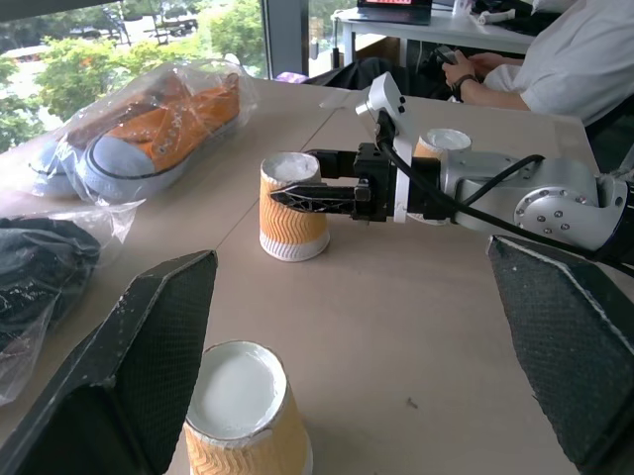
Comparing the seated person @ [555, 59] and pixel [12, 395], the more distant object is the seated person @ [555, 59].
Pixel [576, 237] lies at roughly 271 mm from the camera.
Between pixel [192, 214] and pixel [200, 311], the greater distance from the camera belongs to pixel [192, 214].
From the viewpoint of this photo, pixel [491, 85] is 1014 mm away.
